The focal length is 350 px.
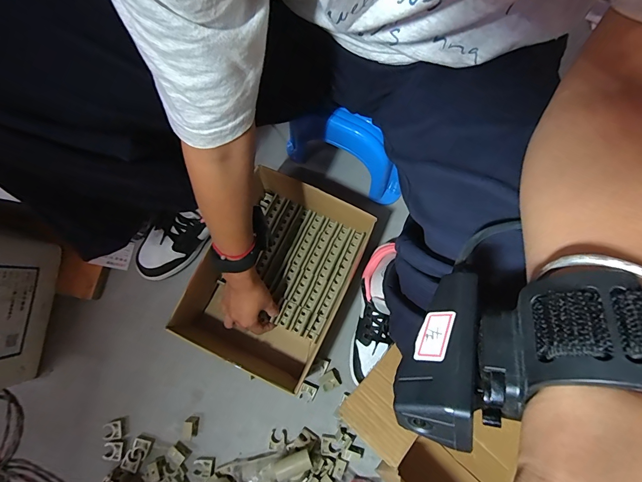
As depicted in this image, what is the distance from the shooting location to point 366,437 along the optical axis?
452mm

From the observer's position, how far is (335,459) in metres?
0.579

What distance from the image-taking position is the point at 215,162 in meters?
0.329

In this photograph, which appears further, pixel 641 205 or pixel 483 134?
pixel 483 134

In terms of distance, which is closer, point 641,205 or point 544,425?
point 544,425

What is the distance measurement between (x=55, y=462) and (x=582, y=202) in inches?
31.61

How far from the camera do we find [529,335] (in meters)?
0.118

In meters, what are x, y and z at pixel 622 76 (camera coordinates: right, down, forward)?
(0.157, -0.086, 0.183)

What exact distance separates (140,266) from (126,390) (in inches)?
8.42

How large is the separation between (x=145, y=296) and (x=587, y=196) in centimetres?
68.0

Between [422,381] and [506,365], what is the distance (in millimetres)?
31

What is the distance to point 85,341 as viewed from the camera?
2.045 feet

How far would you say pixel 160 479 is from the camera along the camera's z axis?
56.4 centimetres

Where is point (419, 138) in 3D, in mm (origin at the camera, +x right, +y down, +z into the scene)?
(94, -98, 335)

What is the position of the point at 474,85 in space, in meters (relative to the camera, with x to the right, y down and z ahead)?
(0.137, -0.140, 0.313)

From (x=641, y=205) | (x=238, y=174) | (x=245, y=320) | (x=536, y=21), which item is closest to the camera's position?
(x=641, y=205)

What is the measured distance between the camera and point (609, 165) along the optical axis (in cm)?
15.3

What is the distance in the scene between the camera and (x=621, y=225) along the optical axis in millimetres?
131

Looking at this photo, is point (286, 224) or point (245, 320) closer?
point (245, 320)

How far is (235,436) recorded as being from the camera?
59.7 centimetres

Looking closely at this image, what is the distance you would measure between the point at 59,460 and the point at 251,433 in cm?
32.0

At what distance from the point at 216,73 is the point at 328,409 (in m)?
0.563

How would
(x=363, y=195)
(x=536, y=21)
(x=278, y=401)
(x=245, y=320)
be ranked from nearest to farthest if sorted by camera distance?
(x=536, y=21) → (x=245, y=320) → (x=278, y=401) → (x=363, y=195)
